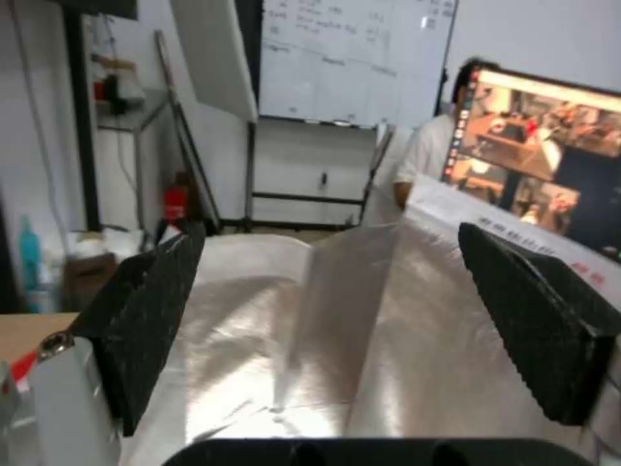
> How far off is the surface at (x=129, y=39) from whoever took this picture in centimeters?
236 centimetres
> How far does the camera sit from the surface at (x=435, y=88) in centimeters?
306 centimetres
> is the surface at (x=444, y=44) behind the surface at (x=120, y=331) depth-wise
yep
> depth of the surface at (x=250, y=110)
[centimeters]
153 centimetres
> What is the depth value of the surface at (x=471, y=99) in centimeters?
113 centimetres
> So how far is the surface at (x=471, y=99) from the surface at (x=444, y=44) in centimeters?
215 centimetres
